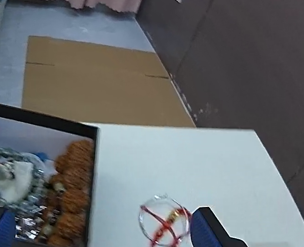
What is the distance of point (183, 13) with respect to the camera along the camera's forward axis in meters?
1.247

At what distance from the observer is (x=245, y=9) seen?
2.965 ft

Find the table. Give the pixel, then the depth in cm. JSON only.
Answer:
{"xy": [213, 165], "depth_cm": 34.2}

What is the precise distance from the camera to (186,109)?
1.194 meters

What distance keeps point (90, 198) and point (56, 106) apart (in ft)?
2.648

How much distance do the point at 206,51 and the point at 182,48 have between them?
18.6 cm

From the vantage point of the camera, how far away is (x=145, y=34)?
1592mm

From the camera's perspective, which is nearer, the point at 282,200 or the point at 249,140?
the point at 282,200

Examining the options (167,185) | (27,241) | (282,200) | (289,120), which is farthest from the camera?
(289,120)

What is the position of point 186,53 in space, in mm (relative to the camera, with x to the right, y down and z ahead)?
(161, -308, 1223)

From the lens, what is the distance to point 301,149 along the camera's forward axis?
2.284 ft

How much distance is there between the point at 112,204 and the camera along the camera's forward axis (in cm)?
25.2

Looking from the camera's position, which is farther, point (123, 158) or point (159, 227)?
point (123, 158)

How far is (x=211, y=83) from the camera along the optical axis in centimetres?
107.1

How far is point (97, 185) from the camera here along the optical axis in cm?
26.0

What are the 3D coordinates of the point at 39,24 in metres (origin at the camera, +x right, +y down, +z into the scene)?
(-0.560, -0.518, 1.289)

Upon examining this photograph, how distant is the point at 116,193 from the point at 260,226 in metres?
0.179

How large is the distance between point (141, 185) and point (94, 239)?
0.079 m
